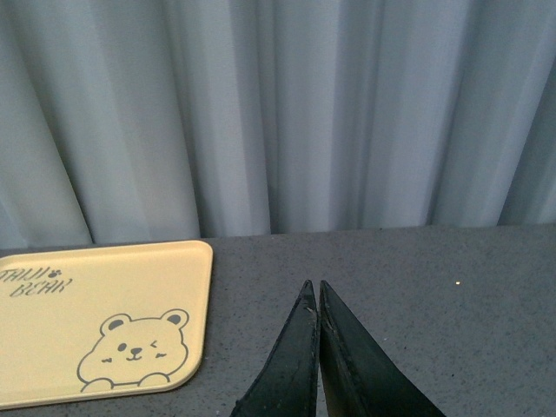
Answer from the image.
The camera depth at pixel <453, 43> is 40.1 centimetres.
The distance from the camera to pixel <46, 84> is 40.6 centimetres.
distance from pixel <99, 270> to pixel <277, 315> is roughly 25.1 centimetres
The distance from the camera to pixel <300, 313> is 8.3 centimetres.
Comparing pixel <99, 270> with pixel <117, 380>, the object at greater depth is pixel <99, 270>.
Pixel <453, 43> lies at a distance from pixel <117, 380> of about 50.2 centimetres.
